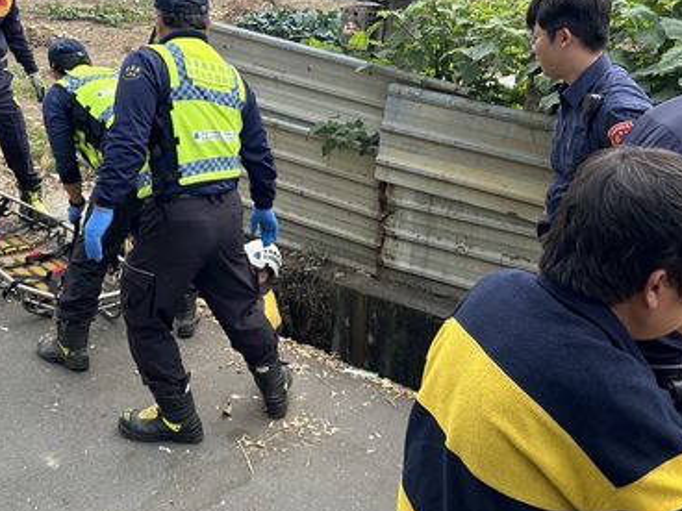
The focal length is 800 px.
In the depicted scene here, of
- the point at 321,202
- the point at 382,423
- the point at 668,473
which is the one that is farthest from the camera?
the point at 321,202

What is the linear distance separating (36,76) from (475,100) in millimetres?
3315

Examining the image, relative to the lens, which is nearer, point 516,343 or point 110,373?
point 516,343

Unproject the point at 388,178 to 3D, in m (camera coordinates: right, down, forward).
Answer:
(0.26, -0.43, 4.47)

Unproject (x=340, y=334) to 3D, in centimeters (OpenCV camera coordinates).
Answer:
(-1, 46, 478)

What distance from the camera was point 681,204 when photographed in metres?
1.25

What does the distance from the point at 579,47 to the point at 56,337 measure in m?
2.86

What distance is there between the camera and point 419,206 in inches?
176

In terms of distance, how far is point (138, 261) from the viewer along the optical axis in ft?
10.7

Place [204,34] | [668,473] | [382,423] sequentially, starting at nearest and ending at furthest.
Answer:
[668,473] → [204,34] → [382,423]

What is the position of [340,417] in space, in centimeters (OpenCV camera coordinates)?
(-1, 77, 386)

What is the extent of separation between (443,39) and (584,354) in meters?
3.39

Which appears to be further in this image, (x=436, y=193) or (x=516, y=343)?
(x=436, y=193)

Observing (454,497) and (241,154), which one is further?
(241,154)

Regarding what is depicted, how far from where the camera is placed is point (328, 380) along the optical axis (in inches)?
165

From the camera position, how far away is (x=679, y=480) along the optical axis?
49.0 inches

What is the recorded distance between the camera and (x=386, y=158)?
175 inches

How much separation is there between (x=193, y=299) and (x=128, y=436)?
1115 millimetres

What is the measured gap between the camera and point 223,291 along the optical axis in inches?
134

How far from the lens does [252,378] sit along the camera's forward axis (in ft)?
13.4

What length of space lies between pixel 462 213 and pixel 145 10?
10249 mm

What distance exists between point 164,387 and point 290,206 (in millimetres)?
1906

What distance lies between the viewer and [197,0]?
3231 millimetres
